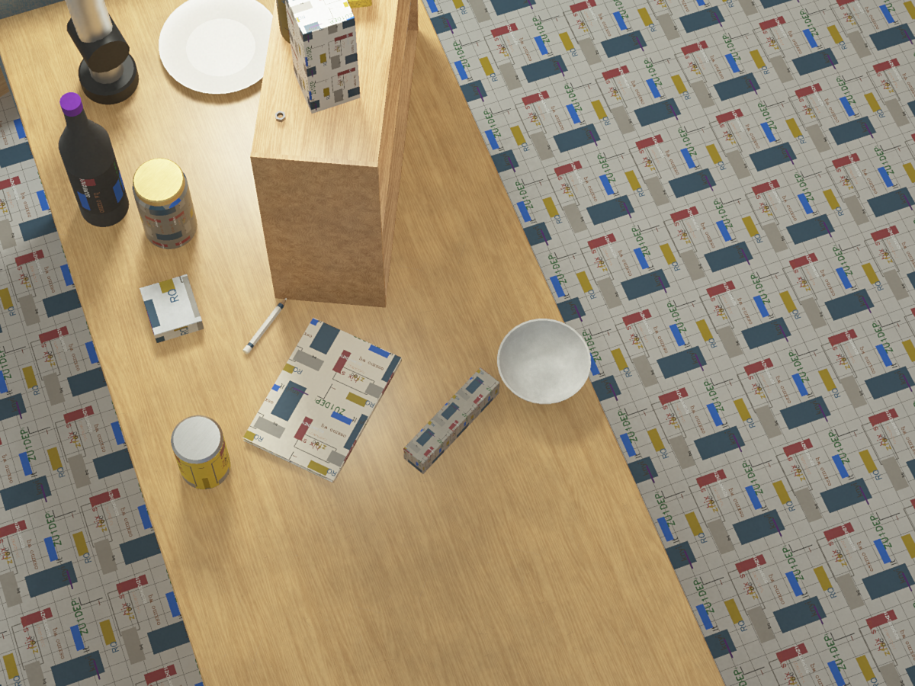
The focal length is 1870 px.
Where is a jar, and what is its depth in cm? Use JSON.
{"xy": [165, 203], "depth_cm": 275.9}
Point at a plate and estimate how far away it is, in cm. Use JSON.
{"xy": [216, 44], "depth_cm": 304.0}
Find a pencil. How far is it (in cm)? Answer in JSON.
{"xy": [264, 327], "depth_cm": 281.8}
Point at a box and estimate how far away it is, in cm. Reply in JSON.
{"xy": [324, 51], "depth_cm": 238.2}
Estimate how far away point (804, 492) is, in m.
3.466
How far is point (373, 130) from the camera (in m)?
2.490
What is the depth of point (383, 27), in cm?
256.0
